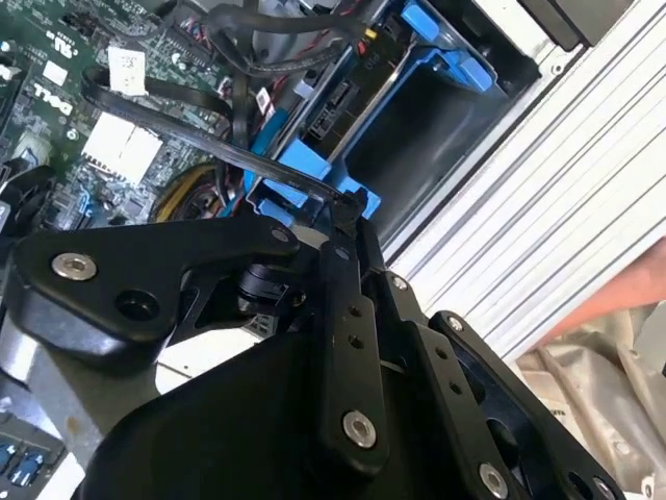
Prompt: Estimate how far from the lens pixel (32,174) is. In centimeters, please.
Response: approx. 27.2 centimeters

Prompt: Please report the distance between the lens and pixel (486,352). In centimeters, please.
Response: approx. 10.9 centimeters

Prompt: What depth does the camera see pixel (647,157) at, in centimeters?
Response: approx. 36.6 centimeters

